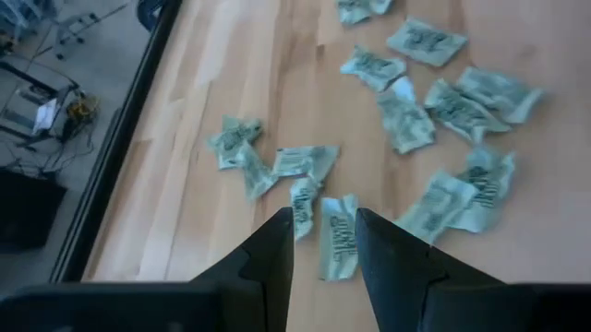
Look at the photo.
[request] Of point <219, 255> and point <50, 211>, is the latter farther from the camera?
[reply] yes
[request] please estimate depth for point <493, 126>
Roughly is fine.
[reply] 19 cm or so.
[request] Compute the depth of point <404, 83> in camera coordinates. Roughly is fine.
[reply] 22 cm from the camera.
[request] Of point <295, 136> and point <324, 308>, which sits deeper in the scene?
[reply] Probably point <295, 136>.
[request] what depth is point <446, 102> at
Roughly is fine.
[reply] 21 cm from the camera.
